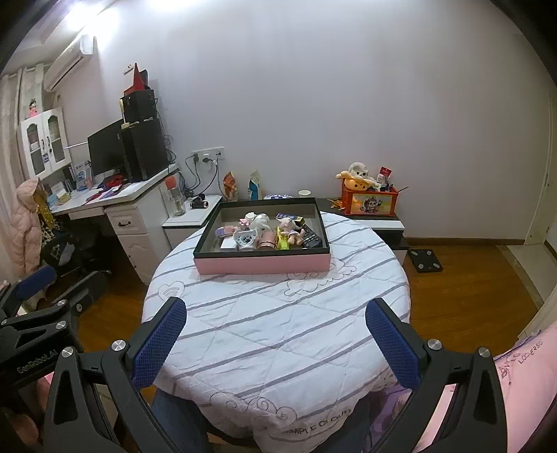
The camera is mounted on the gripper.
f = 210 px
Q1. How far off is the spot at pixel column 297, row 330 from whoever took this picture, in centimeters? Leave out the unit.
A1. 32.1

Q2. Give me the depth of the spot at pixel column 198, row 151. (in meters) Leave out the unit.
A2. 1.311

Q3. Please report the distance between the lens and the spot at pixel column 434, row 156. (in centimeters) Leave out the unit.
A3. 111.0

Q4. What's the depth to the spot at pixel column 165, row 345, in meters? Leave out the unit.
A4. 0.084

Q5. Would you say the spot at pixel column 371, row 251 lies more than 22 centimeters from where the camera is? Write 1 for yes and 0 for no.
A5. 1

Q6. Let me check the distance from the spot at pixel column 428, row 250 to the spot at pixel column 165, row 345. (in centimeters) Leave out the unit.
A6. 188.3

